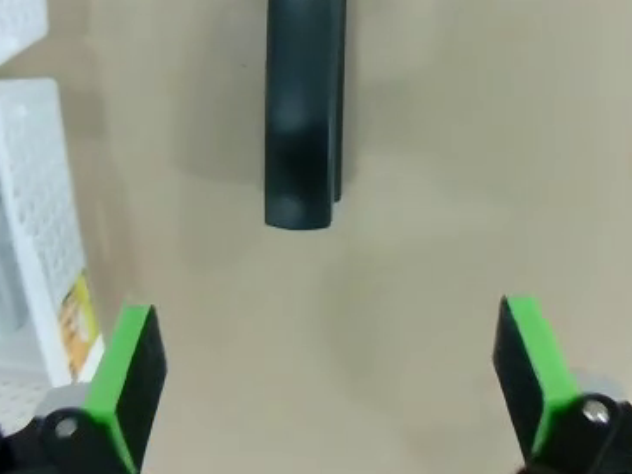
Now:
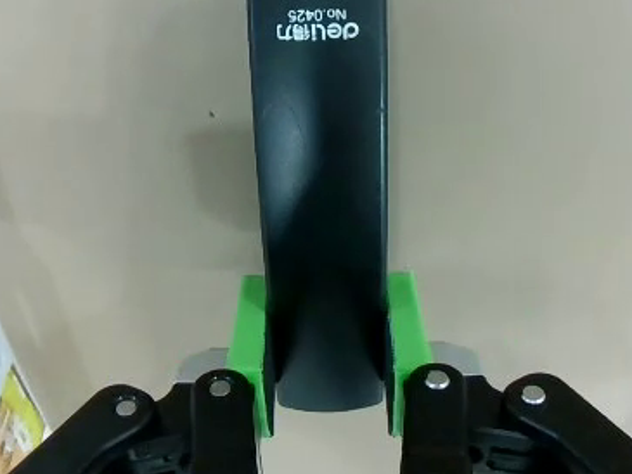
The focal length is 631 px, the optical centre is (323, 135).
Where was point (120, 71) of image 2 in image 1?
[191, 38]
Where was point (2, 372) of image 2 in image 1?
[77, 269]
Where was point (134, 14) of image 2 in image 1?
[203, 2]
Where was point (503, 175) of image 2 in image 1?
[432, 111]
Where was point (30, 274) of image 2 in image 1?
[110, 190]
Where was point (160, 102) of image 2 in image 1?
[214, 59]
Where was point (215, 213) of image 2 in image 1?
[245, 137]
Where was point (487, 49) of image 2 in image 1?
[414, 24]
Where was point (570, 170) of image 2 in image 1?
[479, 109]
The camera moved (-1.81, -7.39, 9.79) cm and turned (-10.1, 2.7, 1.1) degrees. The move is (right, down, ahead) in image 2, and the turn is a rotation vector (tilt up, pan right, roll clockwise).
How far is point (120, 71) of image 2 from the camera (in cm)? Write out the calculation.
Match in image 1: (191, 38)
Lens distortion: too large to triangulate
Depth by eye ≈ 16.9 cm
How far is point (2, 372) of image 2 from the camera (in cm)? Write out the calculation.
Match in image 1: (77, 269)
Lens distortion: too large to triangulate
Depth by eye ≈ 21.1 cm
